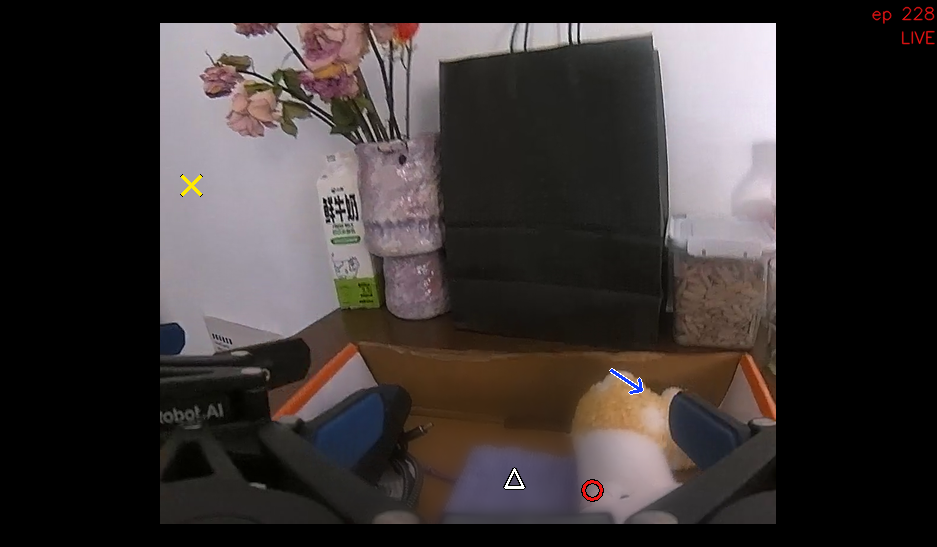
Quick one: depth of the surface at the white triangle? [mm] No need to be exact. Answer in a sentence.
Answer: The camera sees the surface at the white triangle at a depth of 282 millimetres.
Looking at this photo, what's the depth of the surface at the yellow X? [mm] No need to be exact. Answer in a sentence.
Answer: In this image, the depth of the surface at the yellow X is roughly 1011 millimetres.
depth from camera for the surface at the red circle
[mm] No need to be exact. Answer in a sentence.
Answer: Measured from the camera, the surface at the red circle is 211 millimetres away.
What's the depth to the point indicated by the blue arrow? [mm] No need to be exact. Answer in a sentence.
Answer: The point indicated by the blue arrow has a depth from the camera of 253 millimetres.
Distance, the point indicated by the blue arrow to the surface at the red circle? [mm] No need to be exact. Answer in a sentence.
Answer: The surface at the red circle lies at a distance from the point indicated by the blue arrow of about 75 millimetres.
